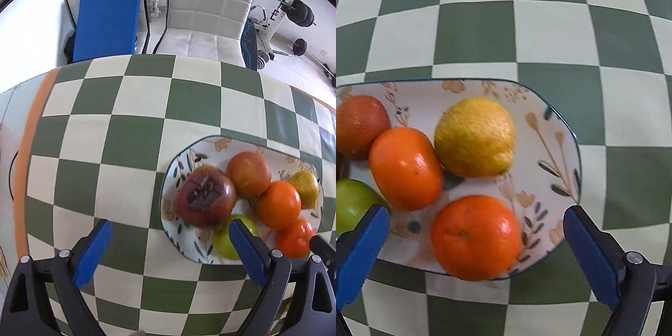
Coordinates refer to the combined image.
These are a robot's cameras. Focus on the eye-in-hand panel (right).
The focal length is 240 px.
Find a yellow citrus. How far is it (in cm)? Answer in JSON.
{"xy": [475, 136], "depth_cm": 14.0}
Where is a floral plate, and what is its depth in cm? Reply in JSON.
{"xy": [554, 126], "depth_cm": 16.6}
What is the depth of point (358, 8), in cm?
24.0
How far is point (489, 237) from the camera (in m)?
0.14
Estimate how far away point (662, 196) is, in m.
0.17
